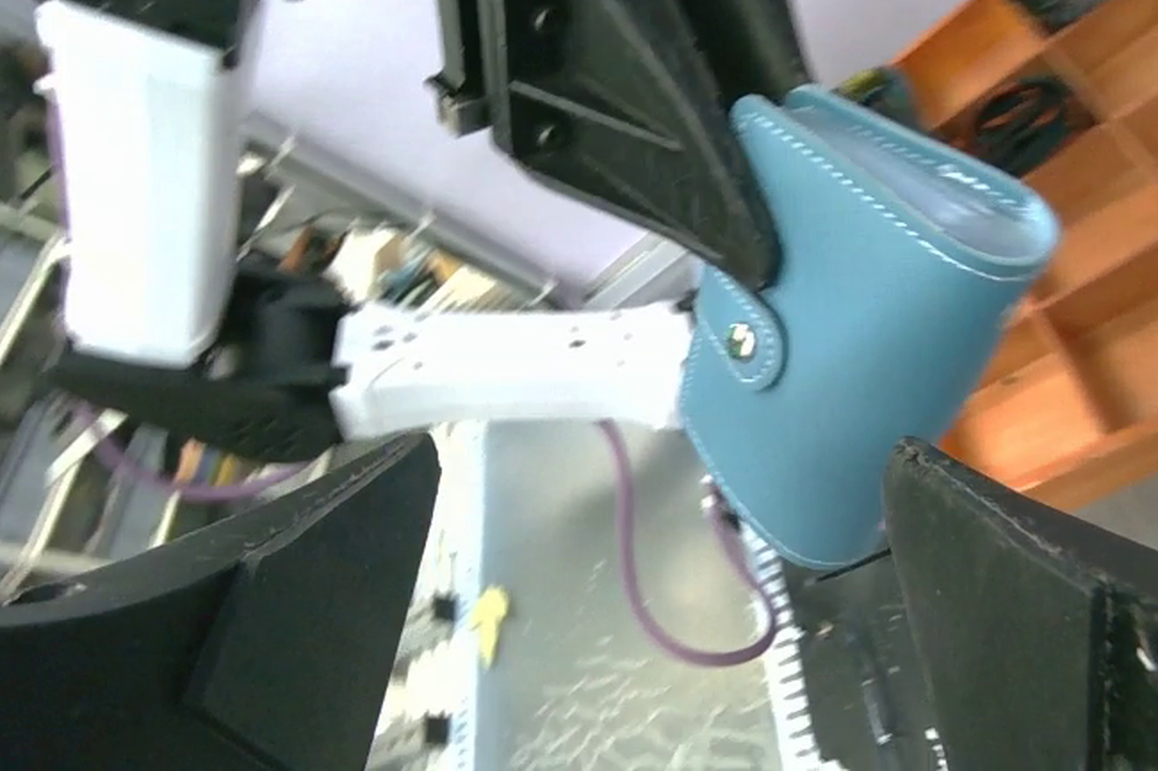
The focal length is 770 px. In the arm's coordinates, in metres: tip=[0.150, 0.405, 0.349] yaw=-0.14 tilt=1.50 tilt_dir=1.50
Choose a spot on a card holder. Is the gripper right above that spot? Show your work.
Card holder: at (868, 362)
Going straight down, the gripper lands at: (838, 537)
Gap right in the picture ≈ 0.034 m
Gap up in the picture ≈ 0.018 m
Picture right, in the arm's axes = (cos(yaw), sin(yaw)) = (cos(-0.14), sin(-0.14)) = (0.990, -0.140)
Picture up, in the arm's axes = (-sin(yaw), cos(yaw)) = (0.140, 0.990)
Move = gap right × picture right + gap up × picture up = 0.034 × (0.990, -0.140) + 0.018 × (0.140, 0.990) = (0.036, 0.013) m
Target = tip + move = (0.150, 0.405) + (0.036, 0.013) = (0.186, 0.418) m
Distance to move = √(0.036² + 0.013²) = 0.038 m
Lined up (within 0.02 m)? 0.038 ≥ 0.02, so no
